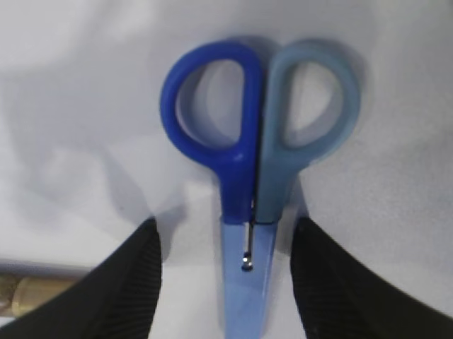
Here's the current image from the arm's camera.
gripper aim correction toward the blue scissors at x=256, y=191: 0.010 m right, then 0.020 m up
